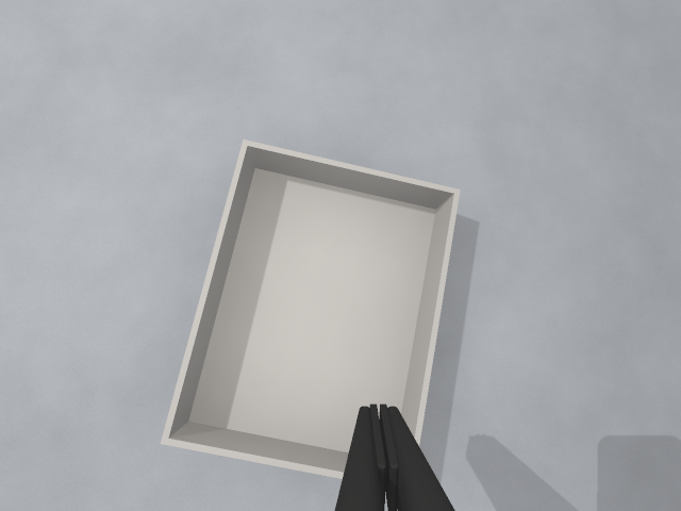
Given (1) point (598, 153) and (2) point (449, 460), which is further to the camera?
(1) point (598, 153)

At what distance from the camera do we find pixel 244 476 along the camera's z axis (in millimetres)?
179

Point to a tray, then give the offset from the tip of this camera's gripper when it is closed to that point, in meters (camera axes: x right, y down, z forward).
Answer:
[313,310], offset (-0.023, -0.018, 0.086)

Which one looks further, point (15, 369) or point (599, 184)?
point (599, 184)

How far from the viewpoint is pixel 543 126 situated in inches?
8.70

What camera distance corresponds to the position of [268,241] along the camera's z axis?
194mm

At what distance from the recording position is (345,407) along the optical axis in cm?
18.4

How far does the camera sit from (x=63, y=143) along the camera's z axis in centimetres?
19.7

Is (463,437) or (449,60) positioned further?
(449,60)

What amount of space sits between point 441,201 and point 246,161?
0.312ft

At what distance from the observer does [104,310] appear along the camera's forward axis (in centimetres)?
18.5

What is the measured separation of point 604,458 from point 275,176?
0.713 feet

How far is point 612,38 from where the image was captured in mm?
234

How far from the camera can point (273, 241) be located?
0.638ft

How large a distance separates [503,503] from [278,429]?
11.3 cm

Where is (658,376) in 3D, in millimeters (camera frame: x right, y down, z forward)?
(165, 63, 202)

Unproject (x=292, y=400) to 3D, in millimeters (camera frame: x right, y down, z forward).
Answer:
(-23, 68, 183)

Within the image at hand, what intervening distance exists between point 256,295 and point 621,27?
0.27 metres
